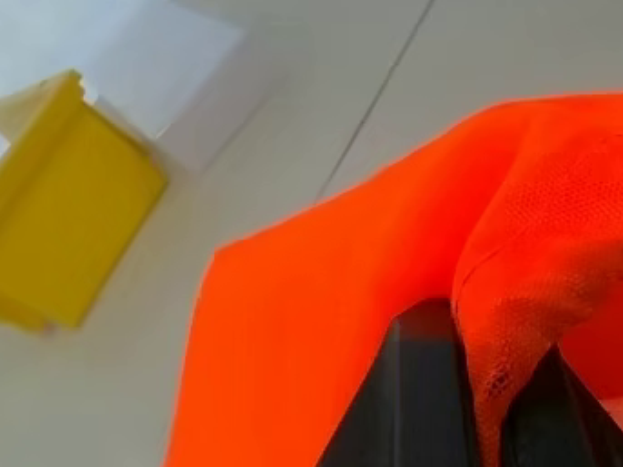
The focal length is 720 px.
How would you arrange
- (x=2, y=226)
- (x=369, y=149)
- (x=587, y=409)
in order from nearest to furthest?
(x=587, y=409) < (x=369, y=149) < (x=2, y=226)

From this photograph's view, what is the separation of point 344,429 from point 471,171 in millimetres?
47

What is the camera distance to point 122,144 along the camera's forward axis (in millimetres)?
422

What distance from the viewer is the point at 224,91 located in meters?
0.401

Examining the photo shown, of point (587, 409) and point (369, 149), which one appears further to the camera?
point (369, 149)

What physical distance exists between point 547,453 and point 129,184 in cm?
38.7

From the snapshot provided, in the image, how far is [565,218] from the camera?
7.1cm

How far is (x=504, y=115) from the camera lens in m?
0.101

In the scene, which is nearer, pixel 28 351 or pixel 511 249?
pixel 511 249

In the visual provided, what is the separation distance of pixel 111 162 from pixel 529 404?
15.05 inches

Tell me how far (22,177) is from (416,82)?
21.4cm

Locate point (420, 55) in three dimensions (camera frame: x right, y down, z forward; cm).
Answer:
(4.9, -7.9, 32.1)

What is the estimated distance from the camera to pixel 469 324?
7.0 centimetres

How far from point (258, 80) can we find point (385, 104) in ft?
0.370

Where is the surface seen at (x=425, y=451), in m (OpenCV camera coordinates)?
(0.010, 0.019, 0.062)

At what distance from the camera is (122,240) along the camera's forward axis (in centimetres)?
42.4

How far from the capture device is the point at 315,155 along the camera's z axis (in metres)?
0.335

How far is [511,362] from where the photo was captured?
0.066m

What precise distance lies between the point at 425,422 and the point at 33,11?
88.8 cm

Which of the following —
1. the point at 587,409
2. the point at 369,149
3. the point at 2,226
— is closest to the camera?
the point at 587,409

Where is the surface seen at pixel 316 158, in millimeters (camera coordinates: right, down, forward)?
(3, -34, 332)

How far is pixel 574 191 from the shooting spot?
7.2 centimetres

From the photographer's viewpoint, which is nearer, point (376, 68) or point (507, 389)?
point (507, 389)
